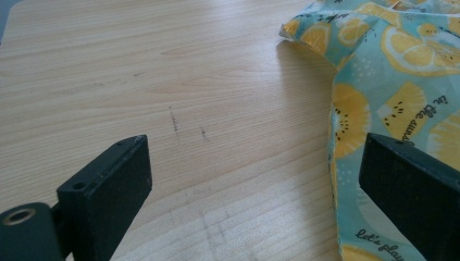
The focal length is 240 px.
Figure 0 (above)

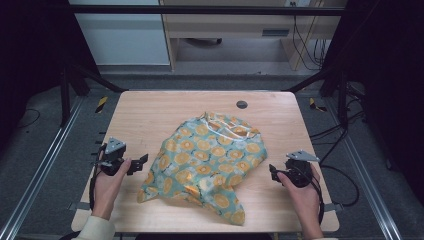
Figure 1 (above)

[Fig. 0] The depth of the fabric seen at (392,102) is 13 cm.
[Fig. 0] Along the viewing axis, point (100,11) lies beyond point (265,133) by 11 cm.
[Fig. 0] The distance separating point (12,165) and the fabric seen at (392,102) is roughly 26 cm.
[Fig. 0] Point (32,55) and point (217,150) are 23 cm apart.
